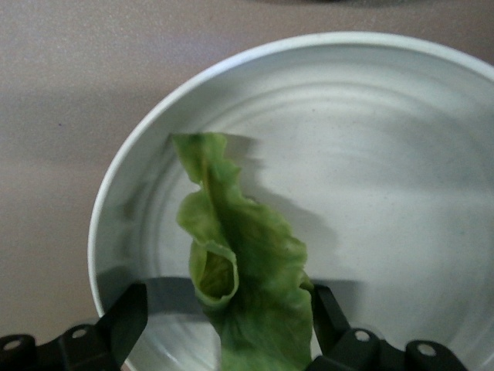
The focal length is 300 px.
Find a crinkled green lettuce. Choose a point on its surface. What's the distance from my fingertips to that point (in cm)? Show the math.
Where the fingertips would meet: pixel (230, 302), depth: about 16.4 cm
Crinkled green lettuce: pixel (252, 285), depth: about 11.8 cm
Ahead = object depth - fingertip depth = 11.8 - 16.4 = -4.6 cm
Right of the fingertips: about 1.2 cm
Down from the fingertips: about -2.4 cm
Straight-line distance = sqrt(ahead^2 + right^2 + down^2) = sqrt((-4.6)^2 + 1.2^2 + (-2.4)^2) = 5.3 cm
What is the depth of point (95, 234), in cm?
12.8
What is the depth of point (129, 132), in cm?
13.1
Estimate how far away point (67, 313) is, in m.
0.168
